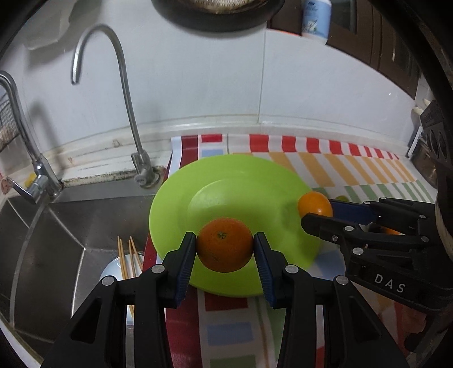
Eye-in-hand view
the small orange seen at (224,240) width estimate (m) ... 0.04
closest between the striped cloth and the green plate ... striped cloth
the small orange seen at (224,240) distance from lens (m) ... 0.11
